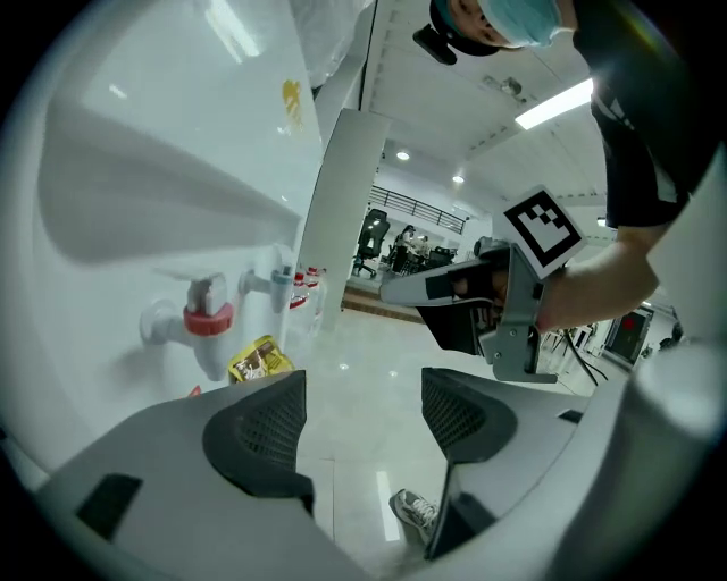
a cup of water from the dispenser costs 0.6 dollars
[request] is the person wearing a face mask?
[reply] yes, a light blue one
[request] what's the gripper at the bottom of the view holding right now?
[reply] nothing, it's empty
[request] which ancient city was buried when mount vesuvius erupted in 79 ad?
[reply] pompeii
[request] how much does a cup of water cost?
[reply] 0.6 dollars
[request] I need to know: is point column 341, row 233 nearer the camera than point column 498, row 297 is?
[reply] no
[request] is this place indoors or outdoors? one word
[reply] indoors
